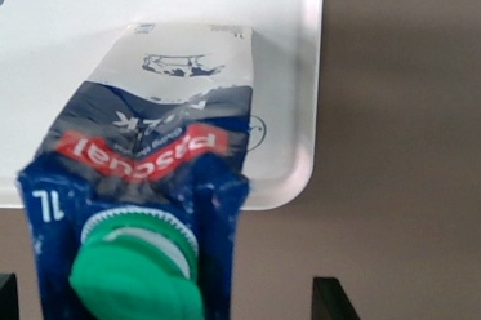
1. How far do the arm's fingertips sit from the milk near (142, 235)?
Distance is 1.9in.
